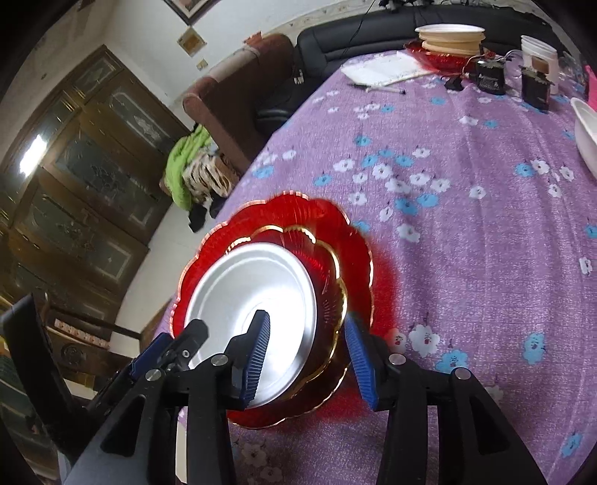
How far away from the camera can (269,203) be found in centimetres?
22.1

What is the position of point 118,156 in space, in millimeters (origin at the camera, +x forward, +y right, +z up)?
(1930, -2294, 1229)

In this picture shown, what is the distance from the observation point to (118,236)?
207.7 cm

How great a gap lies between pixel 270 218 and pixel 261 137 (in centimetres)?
129.9

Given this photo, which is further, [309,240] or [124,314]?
[124,314]

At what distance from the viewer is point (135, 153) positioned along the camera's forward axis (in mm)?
2125

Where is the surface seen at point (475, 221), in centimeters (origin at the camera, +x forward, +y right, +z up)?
(16.0, 15.0, 3.1)

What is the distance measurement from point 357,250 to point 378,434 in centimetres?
13.3

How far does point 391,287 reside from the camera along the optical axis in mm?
165

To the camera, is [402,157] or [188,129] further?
[188,129]

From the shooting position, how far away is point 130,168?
2.118 m

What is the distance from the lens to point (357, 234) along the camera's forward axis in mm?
156

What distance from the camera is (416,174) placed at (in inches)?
8.32

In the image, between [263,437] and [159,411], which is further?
[263,437]

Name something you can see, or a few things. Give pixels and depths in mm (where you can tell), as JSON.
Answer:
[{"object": "pen", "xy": [387, 88], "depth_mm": 314}, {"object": "red dish", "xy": [443, 63]}, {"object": "white cup", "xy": [537, 52]}]

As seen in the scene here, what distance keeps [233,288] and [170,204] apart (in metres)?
3.125

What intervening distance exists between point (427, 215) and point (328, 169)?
14.1 centimetres

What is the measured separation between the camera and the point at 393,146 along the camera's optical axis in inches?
9.63
